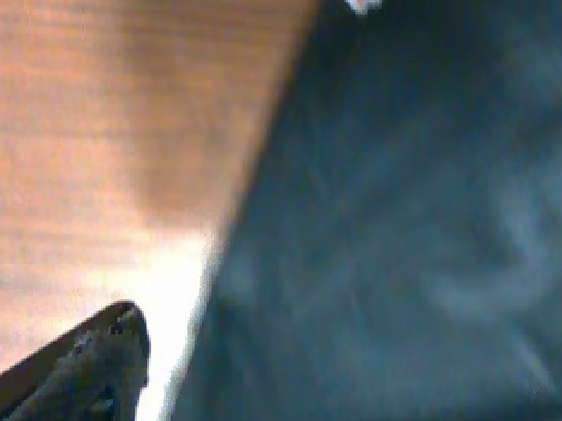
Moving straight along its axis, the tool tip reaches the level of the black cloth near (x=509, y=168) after 7.8 cm.
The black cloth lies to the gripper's right.
